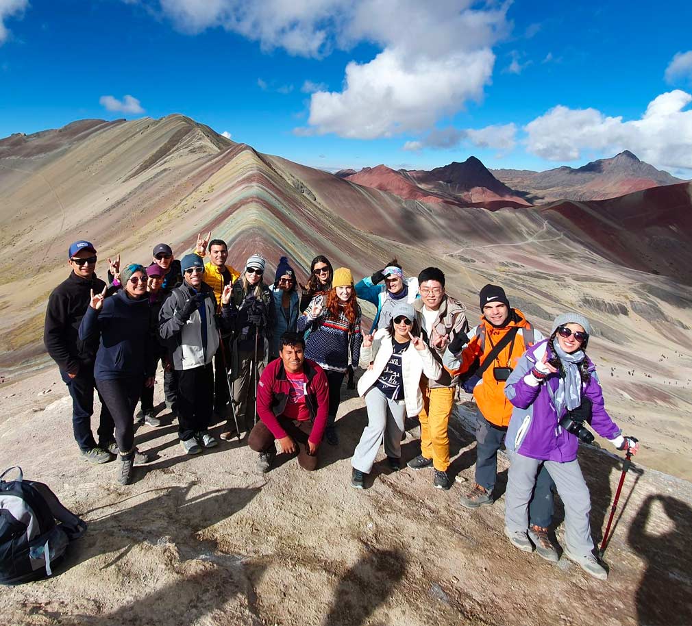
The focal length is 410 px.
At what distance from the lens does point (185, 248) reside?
40.0ft

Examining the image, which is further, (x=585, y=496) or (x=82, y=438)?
(x=82, y=438)

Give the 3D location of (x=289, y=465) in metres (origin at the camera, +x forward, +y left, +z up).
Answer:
(3.88, 0.53, -1.43)

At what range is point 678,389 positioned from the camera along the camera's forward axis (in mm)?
15352

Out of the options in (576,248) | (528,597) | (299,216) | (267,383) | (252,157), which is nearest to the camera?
(528,597)

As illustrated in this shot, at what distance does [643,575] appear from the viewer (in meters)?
3.08

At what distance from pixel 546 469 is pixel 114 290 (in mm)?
4033

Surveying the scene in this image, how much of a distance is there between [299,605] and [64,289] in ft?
10.1

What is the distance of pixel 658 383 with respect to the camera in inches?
597

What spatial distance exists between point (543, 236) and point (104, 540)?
4738 cm

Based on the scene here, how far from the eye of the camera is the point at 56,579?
234 cm

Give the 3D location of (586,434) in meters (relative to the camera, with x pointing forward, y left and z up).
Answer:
(2.99, -1.74, -0.88)

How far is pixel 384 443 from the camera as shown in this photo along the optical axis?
13.5 ft

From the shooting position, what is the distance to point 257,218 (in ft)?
40.9

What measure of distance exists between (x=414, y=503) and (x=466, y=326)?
161cm

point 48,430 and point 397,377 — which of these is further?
point 48,430

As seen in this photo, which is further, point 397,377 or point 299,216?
point 299,216

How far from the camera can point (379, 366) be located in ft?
12.0

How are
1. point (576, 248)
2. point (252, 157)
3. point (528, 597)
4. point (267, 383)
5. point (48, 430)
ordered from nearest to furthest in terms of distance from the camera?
point (528, 597), point (267, 383), point (48, 430), point (252, 157), point (576, 248)

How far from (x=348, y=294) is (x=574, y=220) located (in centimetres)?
5293

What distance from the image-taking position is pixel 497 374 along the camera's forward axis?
3.25 metres

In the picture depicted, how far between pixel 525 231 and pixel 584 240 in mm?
7306

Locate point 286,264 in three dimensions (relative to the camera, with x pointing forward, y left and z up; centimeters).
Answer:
(449, 65, 53)
